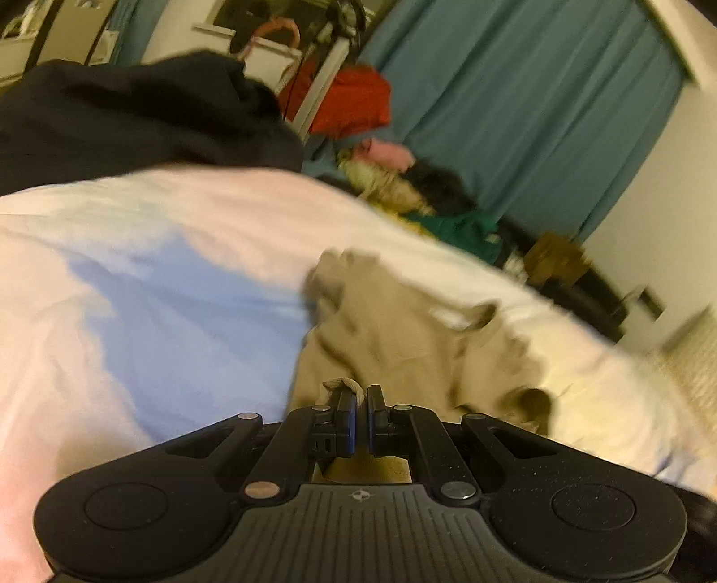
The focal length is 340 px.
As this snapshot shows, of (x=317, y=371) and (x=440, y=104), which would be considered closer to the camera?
(x=317, y=371)

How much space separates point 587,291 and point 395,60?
1.401 m

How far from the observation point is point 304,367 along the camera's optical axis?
19.1 centimetres

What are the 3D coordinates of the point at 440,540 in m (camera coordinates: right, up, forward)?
(0.014, -0.040, 0.047)

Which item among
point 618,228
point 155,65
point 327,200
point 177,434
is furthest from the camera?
point 618,228

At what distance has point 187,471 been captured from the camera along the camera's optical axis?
0.063 m

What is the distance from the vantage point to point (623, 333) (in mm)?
1238

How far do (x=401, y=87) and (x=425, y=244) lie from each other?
39.62 inches

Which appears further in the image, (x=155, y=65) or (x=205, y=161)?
(x=205, y=161)

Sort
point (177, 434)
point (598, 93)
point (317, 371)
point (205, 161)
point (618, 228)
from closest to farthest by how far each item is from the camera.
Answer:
point (177, 434) < point (317, 371) < point (205, 161) < point (598, 93) < point (618, 228)

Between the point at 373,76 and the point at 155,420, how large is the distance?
1118 mm

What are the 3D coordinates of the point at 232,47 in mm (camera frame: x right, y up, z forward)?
(-563, 1141, 1021)

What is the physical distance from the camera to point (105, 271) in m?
0.184

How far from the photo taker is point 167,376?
6.47 inches

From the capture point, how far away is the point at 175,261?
22.9cm

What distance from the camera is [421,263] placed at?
45.0 cm

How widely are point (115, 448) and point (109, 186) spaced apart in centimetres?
25.3

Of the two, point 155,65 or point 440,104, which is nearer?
point 155,65

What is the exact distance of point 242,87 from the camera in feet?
1.005

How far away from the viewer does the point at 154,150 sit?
0.892ft

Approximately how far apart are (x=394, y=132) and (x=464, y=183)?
17.16 inches

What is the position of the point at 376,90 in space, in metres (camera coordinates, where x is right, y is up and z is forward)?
(0.048, 0.717, 0.912)

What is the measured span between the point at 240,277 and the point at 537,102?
1.629 m
